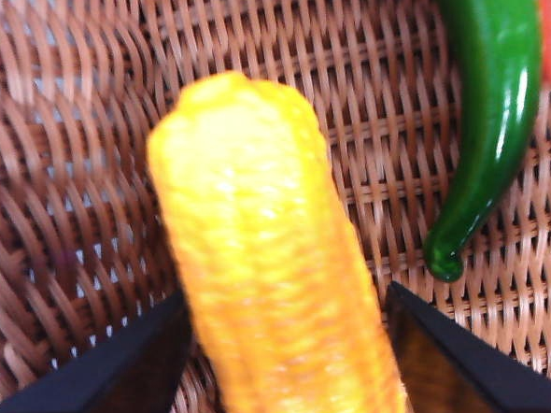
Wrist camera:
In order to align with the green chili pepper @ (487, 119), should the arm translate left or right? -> right
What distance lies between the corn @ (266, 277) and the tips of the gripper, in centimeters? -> 3.2
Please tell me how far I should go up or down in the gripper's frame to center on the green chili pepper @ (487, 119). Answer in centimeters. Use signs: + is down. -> -4.9
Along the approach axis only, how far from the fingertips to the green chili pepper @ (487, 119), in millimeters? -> 15
